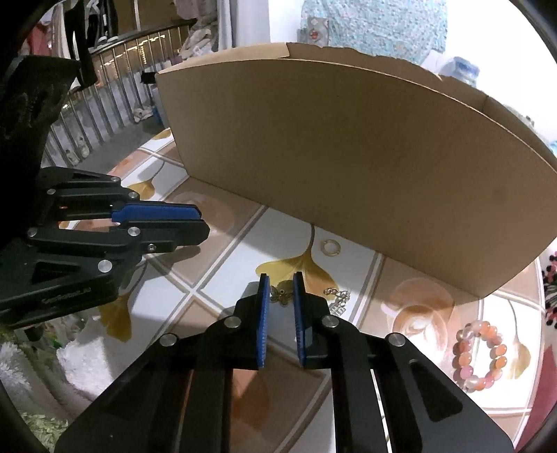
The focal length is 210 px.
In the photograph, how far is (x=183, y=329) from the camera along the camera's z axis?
0.372 feet

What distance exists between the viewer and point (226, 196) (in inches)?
7.26

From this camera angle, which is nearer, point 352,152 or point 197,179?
point 352,152

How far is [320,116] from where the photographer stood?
8.8 cm

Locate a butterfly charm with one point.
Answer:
[281,296]

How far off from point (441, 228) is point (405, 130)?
5.9 cm

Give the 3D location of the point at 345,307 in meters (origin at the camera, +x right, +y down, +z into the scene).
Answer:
(0.038, 0.048, 0.120)

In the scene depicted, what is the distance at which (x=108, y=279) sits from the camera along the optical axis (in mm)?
64

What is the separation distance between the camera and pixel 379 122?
7.5 cm

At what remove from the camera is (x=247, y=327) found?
0.077m

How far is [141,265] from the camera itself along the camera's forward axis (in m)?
0.142

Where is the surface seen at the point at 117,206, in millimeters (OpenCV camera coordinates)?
(-102, -14, 102)

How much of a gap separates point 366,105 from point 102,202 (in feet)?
0.510

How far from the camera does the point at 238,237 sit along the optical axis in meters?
0.156

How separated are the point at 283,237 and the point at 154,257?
0.341 ft

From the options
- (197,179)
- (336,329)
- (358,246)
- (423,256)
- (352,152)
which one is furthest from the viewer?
(197,179)

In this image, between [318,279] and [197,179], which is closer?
[318,279]

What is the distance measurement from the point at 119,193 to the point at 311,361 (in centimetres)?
14.0
